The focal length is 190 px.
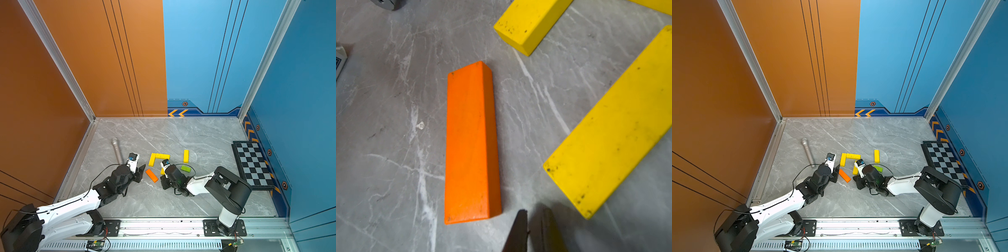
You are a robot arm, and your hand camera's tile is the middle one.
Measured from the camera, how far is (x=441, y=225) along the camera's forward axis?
13.0 centimetres

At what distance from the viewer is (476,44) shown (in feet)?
0.511

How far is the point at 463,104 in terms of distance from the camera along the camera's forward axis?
12.8 cm

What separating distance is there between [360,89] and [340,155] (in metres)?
0.061

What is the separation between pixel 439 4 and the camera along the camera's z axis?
19.3 cm

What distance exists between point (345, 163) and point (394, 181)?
66 mm

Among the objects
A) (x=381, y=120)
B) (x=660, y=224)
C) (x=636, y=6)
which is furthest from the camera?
(x=381, y=120)

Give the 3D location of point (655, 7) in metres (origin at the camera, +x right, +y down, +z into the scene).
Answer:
(0.087, -0.063, 0.092)

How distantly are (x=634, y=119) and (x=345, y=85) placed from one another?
274 mm

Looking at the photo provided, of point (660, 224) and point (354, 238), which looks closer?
point (660, 224)

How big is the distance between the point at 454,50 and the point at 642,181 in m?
0.160

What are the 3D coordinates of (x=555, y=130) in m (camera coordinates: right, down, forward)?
(0.031, 0.002, 0.108)

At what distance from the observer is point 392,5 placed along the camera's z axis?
8.58 inches

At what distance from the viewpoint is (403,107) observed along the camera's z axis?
0.580ft

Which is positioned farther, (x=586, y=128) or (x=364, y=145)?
(x=364, y=145)

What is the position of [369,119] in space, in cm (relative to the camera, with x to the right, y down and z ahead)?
(-12.0, -0.7, 19.5)

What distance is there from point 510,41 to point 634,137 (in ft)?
0.310

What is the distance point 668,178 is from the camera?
3.05 inches

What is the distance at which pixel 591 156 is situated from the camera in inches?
3.27

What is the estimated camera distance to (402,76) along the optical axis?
18.9 centimetres

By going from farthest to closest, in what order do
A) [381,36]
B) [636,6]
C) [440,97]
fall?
[381,36] > [440,97] > [636,6]

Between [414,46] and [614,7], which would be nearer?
[614,7]

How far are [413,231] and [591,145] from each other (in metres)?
0.125
